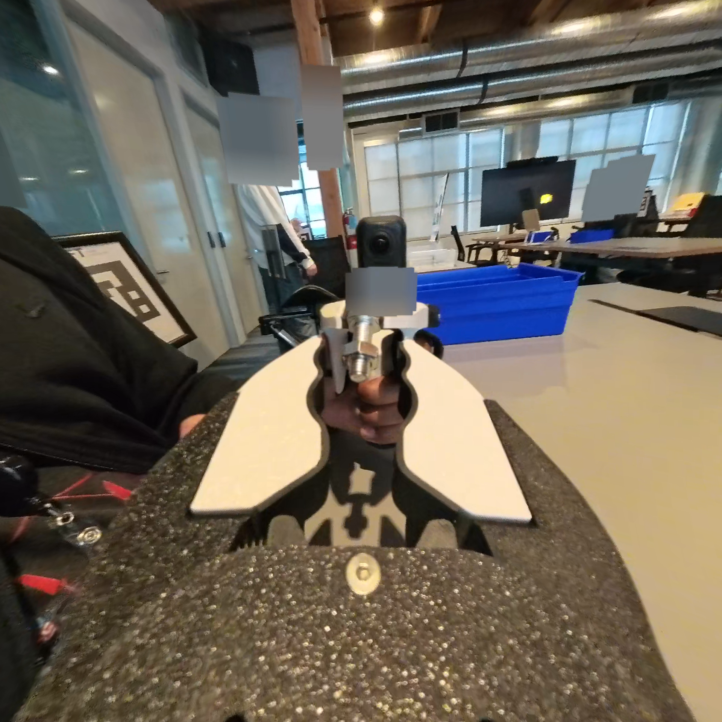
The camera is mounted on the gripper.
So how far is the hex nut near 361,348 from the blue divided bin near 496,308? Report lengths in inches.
17.0 inches or so.
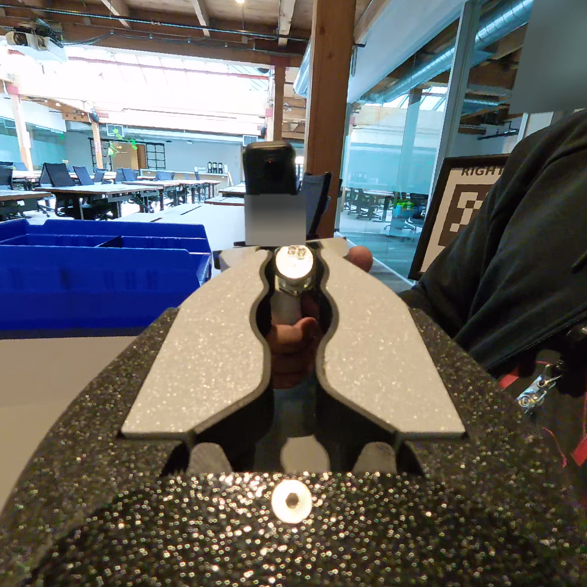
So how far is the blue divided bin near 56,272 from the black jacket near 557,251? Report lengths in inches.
18.9 inches or so.
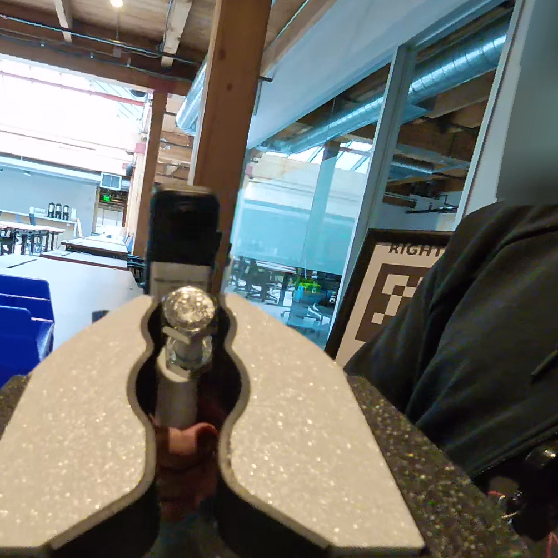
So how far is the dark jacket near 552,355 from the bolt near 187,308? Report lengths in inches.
9.4 inches or so.
